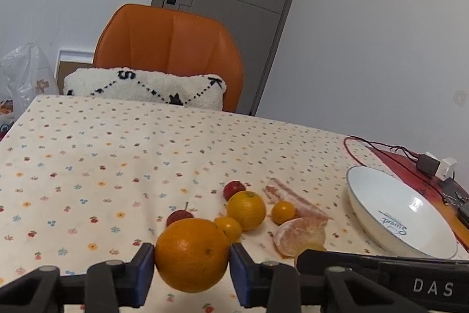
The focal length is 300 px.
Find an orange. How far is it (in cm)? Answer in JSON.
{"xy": [191, 250], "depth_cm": 13.8}
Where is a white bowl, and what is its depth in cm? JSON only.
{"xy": [401, 221], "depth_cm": 38.6}
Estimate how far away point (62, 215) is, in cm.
25.1
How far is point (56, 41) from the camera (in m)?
1.573
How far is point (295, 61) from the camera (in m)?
1.723
